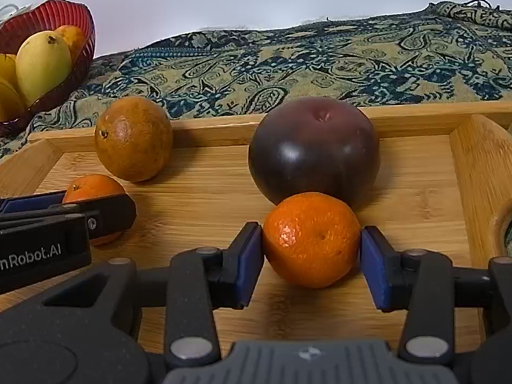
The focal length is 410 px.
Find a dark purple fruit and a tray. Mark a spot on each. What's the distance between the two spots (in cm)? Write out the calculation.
Dark purple fruit: at (311, 144), depth: about 18.3 cm
Tray: at (452, 179), depth: about 20.7 cm
Difference in the image plane: about 7.8 cm
Depth difference = 20.7 - 18.3 = 2.4 cm
Straight-line distance = sqrt(difference in the image plane^2 + depth difference^2) = sqrt(7.8^2 + 2.4^2) = 8.2 cm
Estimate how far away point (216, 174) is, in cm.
24.1
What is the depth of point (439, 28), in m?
0.422
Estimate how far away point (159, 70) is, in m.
0.442
